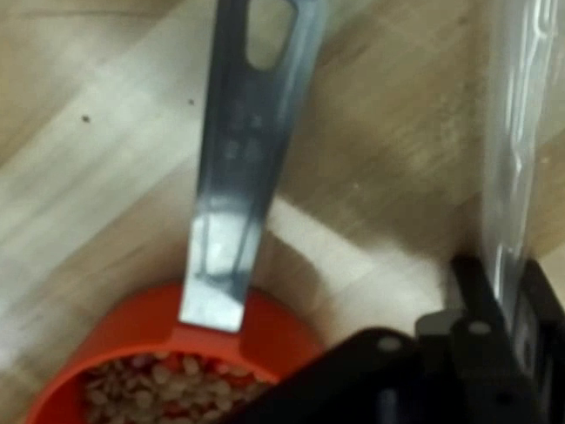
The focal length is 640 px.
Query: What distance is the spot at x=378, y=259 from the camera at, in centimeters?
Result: The depth is 16.8 centimeters.
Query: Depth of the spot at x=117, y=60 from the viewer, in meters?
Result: I'd say 0.157 meters.
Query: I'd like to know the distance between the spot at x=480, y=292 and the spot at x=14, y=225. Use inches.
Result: It comes to 4.7 inches.
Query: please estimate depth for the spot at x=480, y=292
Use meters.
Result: 0.142 meters or so.
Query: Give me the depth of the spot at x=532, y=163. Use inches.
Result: About 6.0 inches from the camera.
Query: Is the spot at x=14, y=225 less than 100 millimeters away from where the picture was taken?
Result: no
